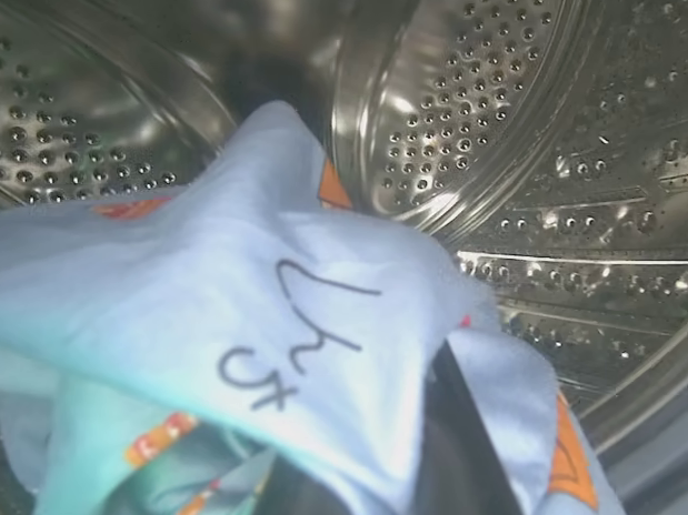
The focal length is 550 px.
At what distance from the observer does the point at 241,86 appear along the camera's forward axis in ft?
1.059

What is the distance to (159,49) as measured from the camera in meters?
0.303

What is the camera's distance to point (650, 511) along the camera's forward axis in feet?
0.635

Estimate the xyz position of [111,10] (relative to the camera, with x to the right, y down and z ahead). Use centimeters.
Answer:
(-12.2, -13.1, 28.7)

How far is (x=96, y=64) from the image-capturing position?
29.9cm

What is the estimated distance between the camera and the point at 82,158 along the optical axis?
318 mm

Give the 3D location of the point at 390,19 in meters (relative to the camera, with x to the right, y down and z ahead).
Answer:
(0.028, -0.143, 0.312)

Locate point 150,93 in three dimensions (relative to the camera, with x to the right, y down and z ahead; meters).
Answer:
(-0.109, -0.093, 0.312)

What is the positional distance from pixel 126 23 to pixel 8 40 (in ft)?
0.189

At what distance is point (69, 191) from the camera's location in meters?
0.319

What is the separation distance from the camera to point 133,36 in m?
0.296

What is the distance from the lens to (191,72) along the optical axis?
31.4cm

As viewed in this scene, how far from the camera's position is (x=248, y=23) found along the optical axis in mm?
305
